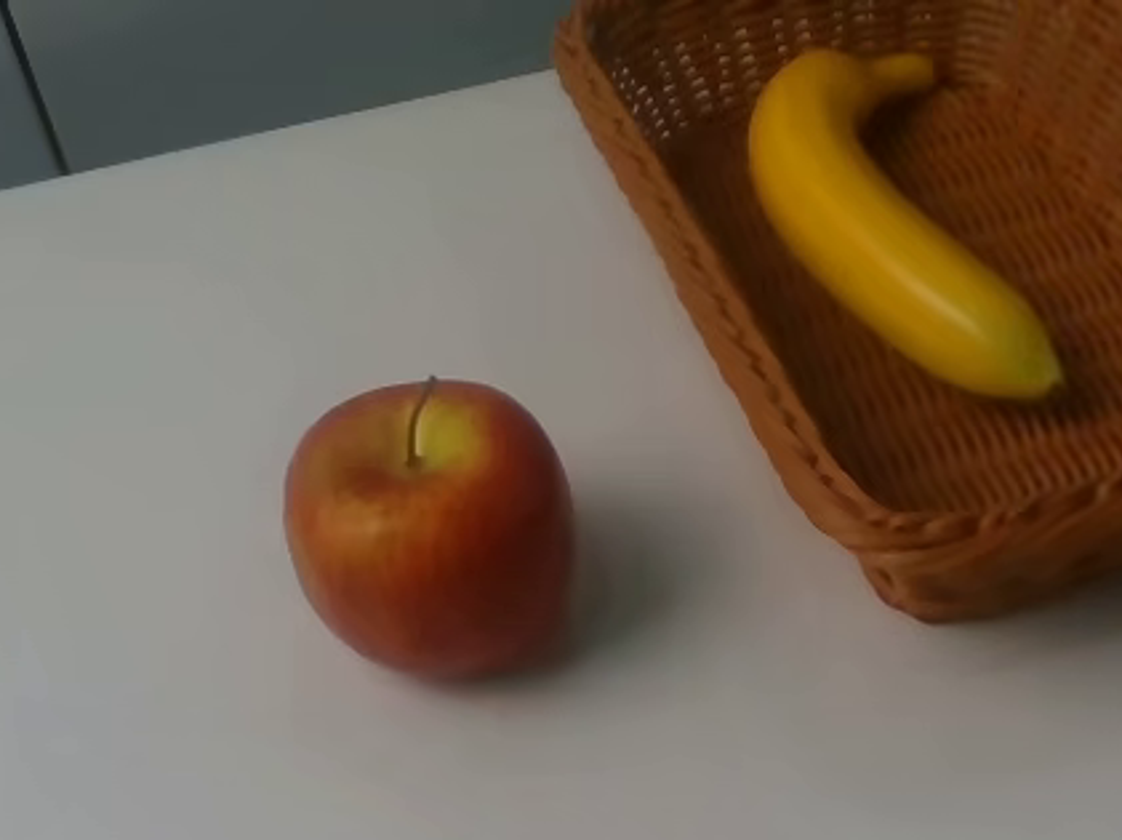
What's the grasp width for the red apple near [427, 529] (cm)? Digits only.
7.6
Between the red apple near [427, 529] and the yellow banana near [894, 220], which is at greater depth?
yellow banana
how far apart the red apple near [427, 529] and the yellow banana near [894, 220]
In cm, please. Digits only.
20.0
